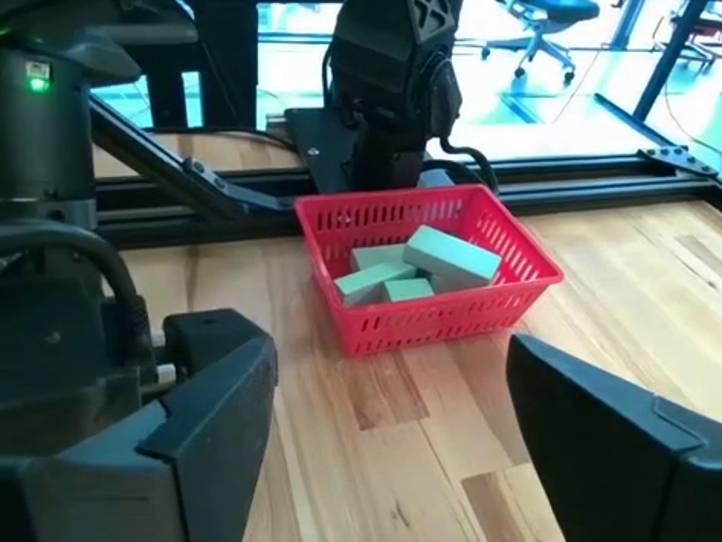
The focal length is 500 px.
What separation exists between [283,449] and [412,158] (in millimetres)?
243

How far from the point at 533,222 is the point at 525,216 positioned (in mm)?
11

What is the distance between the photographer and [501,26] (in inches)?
132.34

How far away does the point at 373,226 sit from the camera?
14.91 inches

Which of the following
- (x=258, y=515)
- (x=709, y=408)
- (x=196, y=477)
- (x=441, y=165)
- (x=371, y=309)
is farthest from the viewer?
(x=441, y=165)

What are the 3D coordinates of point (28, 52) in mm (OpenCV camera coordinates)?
(-103, -68, 150)

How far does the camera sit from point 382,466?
0.871ft

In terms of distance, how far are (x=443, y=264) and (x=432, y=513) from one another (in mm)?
151

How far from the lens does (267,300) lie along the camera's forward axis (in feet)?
1.143

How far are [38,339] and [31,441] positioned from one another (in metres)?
0.027

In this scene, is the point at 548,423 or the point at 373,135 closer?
the point at 548,423

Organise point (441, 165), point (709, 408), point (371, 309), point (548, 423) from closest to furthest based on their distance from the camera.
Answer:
point (548, 423) < point (371, 309) < point (709, 408) < point (441, 165)

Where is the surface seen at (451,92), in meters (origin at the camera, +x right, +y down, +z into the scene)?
(0.066, -0.132, 0.367)

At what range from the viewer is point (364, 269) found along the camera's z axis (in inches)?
13.52

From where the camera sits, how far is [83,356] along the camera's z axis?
13.1 centimetres

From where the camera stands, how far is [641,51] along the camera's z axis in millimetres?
3659

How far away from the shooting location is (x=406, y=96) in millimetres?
338

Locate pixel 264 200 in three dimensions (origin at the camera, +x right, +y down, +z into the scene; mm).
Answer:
(-76, -56, 392)

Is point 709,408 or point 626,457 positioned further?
point 709,408

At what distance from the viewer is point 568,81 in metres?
3.319

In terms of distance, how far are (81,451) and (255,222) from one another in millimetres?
339

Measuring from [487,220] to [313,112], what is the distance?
0.812ft

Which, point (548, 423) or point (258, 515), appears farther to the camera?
point (258, 515)
